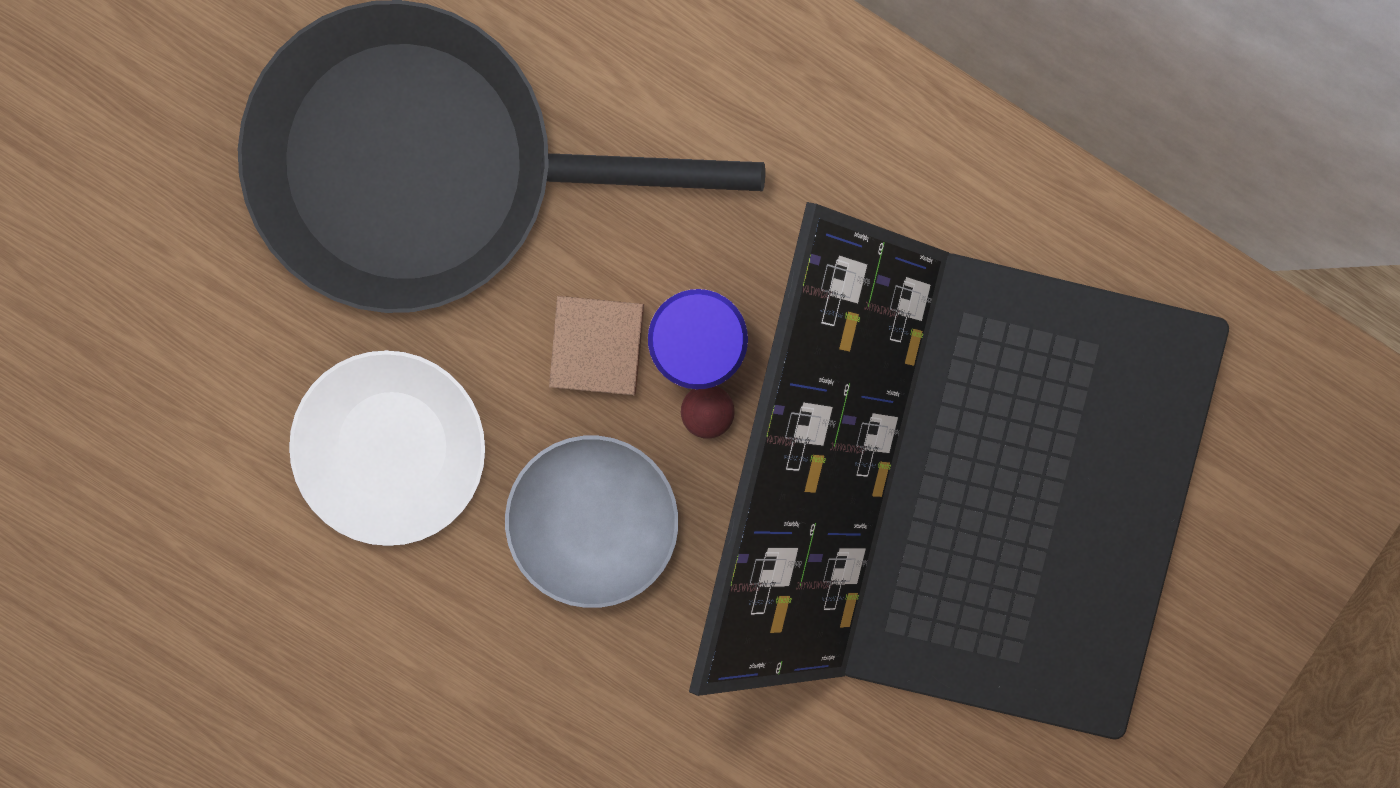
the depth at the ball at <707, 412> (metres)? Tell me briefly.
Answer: Roughly 1.26 m from the viewpoint.
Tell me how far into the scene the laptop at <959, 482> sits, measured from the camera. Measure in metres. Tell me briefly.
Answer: Roughly 1.29 m.
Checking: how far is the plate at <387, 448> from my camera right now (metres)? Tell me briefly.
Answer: Roughly 1.30 m from the viewpoint.
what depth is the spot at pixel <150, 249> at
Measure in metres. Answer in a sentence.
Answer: Its depth is about 1.30 m.
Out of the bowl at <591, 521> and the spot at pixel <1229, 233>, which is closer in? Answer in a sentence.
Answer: Pretty sure it's the bowl at <591, 521>.
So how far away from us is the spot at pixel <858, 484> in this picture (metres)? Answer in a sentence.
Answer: I'd estimate 1.25 m.
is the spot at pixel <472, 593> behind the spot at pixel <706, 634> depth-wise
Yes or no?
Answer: yes
